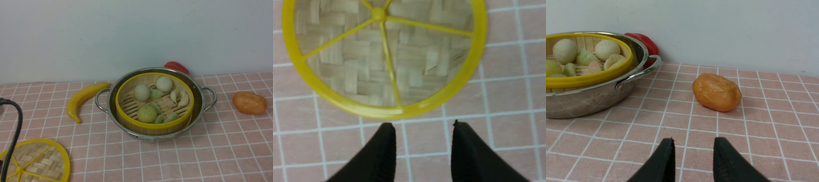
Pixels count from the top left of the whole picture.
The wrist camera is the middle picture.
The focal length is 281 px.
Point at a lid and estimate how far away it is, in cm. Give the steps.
Position in the image: (380, 51)
Edge pixels: (284, 38), (486, 38)
Apparent span = 486 - 284 = 202 px
Physical span ~ 21.3 cm
Distance from the camera = focal length * physical span / apparent span = 281 * 21.3 / 202 = 29.6 cm
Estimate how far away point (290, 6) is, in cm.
30.0
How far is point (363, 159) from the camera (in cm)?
8.5
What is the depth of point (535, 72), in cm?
30.7
